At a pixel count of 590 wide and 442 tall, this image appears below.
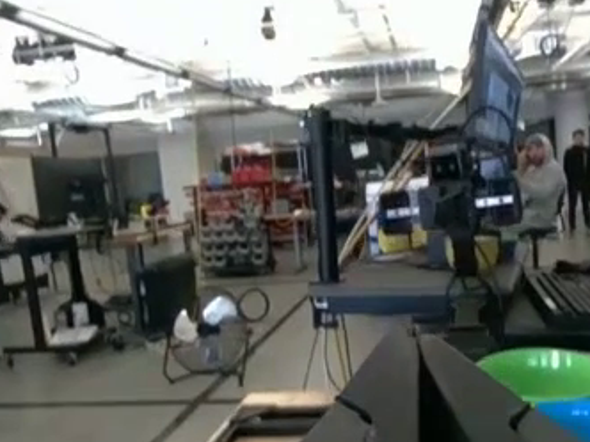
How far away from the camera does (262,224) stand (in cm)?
490.6

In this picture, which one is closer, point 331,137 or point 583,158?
point 331,137

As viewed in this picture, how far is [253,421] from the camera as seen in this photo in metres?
0.78

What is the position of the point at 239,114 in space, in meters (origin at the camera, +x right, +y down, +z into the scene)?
(-0.453, -0.901, 5.076)

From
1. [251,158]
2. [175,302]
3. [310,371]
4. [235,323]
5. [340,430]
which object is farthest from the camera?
[251,158]

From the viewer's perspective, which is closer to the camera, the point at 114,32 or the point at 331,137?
the point at 331,137

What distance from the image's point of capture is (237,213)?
489.5 cm

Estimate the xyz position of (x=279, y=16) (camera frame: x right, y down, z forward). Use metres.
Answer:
(-0.096, -1.583, 4.625)

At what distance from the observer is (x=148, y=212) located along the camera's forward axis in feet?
15.99

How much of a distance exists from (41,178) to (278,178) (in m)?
1.84

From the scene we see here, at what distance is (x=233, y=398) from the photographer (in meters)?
2.77

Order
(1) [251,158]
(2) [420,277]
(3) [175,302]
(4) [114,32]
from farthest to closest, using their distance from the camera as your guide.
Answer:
(1) [251,158]
(4) [114,32]
(3) [175,302]
(2) [420,277]

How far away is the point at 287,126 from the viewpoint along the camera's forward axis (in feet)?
16.82

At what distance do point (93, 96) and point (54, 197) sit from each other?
1.53 metres

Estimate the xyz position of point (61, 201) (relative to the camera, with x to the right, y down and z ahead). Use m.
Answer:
(-1.460, -0.115, 3.871)

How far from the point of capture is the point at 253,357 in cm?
323.9

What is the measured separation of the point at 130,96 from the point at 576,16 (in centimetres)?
367.3

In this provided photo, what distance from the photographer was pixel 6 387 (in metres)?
3.37

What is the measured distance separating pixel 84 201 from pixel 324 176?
3121mm

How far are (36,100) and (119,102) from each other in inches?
25.85

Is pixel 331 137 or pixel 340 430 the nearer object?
pixel 340 430

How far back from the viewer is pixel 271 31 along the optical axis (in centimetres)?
453.4

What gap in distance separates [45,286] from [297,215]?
75.47 inches
